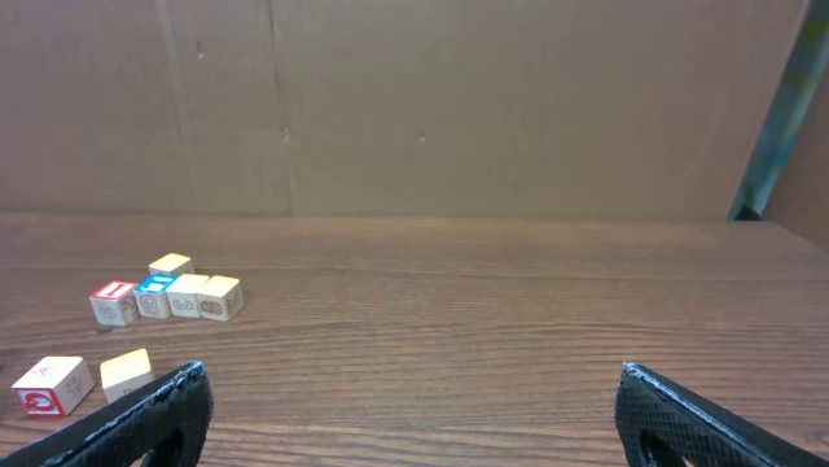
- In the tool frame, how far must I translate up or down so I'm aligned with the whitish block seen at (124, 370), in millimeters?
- The gripper's vertical error to the whitish block seen at (124, 370), expressed in its own frame, is 149 mm down.
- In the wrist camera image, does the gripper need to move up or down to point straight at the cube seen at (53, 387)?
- The gripper, to aim squarely at the cube seen at (53, 387), must move in the image down.
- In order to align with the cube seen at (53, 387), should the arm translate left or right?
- Relative to the gripper, the cube seen at (53, 387) is on the left.
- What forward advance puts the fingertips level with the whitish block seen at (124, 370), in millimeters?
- Along where the gripper points, the separation between its tips and the whitish block seen at (124, 370) is 164 mm.
